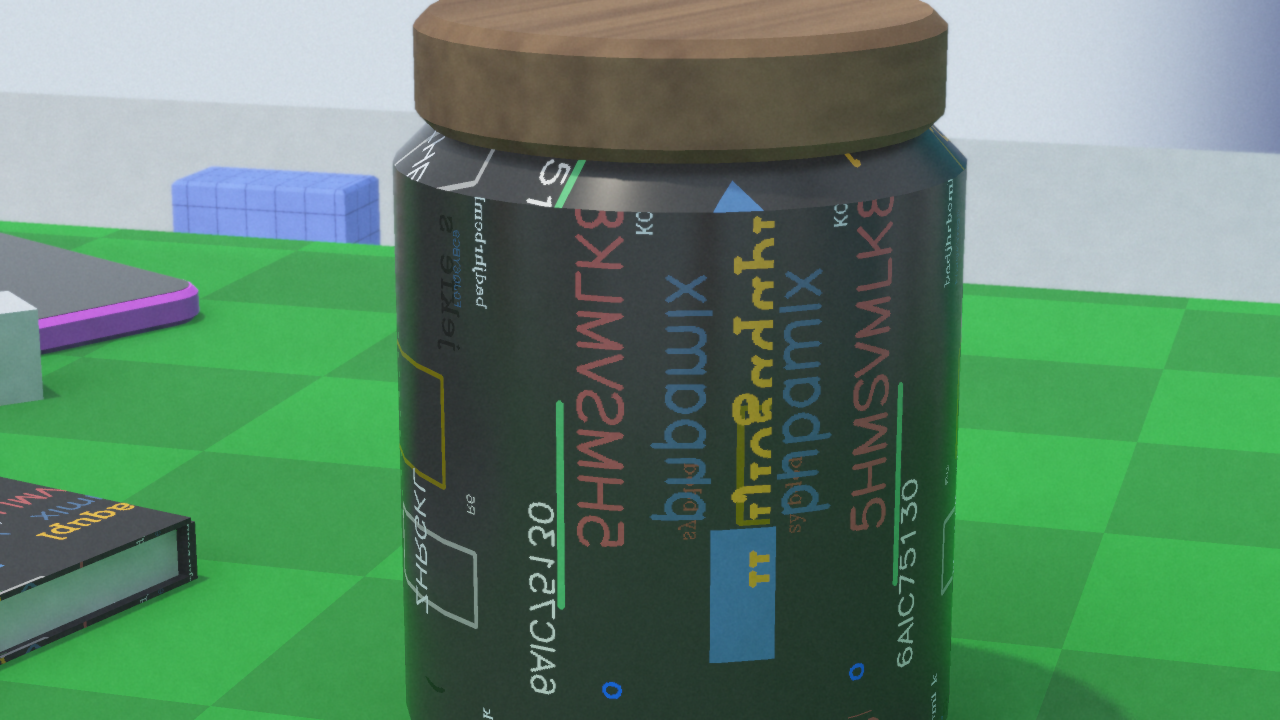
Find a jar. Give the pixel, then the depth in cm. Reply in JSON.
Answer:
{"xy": [679, 360], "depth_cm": 30.3}

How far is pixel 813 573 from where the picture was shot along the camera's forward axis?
1.030 feet

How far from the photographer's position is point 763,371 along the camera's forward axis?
0.30 meters

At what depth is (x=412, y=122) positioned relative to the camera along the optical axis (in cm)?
517.0

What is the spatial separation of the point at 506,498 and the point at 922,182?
2.58 inches

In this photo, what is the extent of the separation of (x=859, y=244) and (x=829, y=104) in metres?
0.02

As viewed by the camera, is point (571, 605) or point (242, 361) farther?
point (242, 361)

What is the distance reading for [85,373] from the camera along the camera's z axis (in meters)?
0.55

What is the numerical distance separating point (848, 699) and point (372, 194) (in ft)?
7.12

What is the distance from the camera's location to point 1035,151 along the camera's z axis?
190.53 inches

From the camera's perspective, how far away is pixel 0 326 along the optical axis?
0.52 meters

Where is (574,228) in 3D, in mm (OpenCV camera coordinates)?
(-8, -16, 301)

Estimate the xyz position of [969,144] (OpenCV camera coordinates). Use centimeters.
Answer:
(64.8, -42.4, 491.5)

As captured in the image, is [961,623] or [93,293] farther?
[93,293]

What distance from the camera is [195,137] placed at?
4993mm

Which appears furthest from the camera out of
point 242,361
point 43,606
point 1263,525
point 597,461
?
point 242,361

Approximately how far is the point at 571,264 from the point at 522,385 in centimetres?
1.7

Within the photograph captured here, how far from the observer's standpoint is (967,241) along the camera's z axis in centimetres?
403.6
